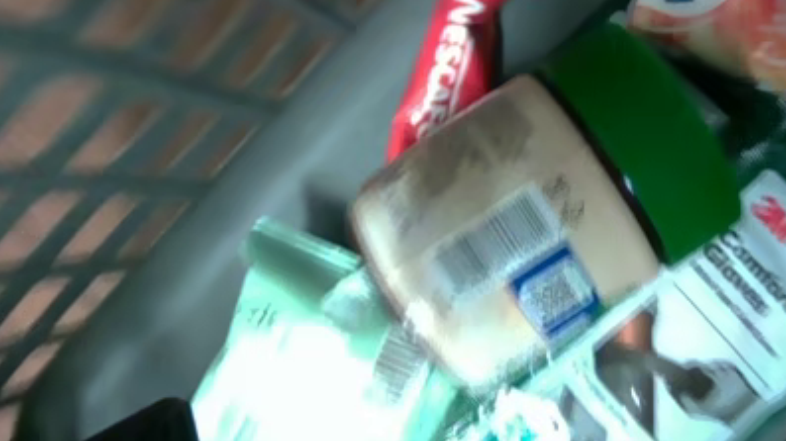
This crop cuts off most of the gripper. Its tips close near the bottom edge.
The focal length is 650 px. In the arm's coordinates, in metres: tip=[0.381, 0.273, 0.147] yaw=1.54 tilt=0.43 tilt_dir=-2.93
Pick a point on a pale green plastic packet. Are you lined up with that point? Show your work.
Pale green plastic packet: at (321, 398)
Spot straight below the gripper: (510, 343)
Offset right in the picture ≈ -0.060 m
Offset up in the picture ≈ -0.029 m
Picture right, in the arm's axes = (cos(yaw), sin(yaw)) = (cos(1.54), sin(1.54)) = (0.031, 1.000)
Picture up, in the arm's axes = (-sin(yaw), cos(yaw)) = (-1.000, 0.031)
Move = offset right · picture right + offset up · picture up = -0.060 · (0.031, 1.000) + (-0.029) · (-1.000, 0.031) = (0.027, -0.061) m
Target = tip + move = (0.381, 0.273) + (0.027, -0.061) = (0.408, 0.212) m
Length of the move = √(0.027² + (-0.061)²) = 0.067 m
Lined up (within 0.02 m)? 0.067 ≥ 0.02, so no
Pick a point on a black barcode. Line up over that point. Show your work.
Black barcode: at (497, 246)
Spot straight below the gripper: (510, 343)
Offset right in the picture ≈ -0.003 m
Offset up in the picture ≈ 0.023 m
Picture right, in the arm's axes = (cos(yaw), sin(yaw)) = (cos(1.54), sin(1.54)) = (0.031, 1.000)
Picture up, in the arm's axes = (-sin(yaw), cos(yaw)) = (-1.000, 0.031)
Move = offset right · picture right + offset up · picture up = -0.003 · (0.031, 1.000) + 0.023 · (-1.000, 0.031) = (-0.023, -0.002) m
Target = tip + move = (0.381, 0.273) + (-0.023, -0.002) = (0.358, 0.271) m
Length of the move = √((-0.023)² + (-0.002)²) = 0.023 m
Already lined up (within 0.02 m)? 0.023 ≥ 0.02, so no
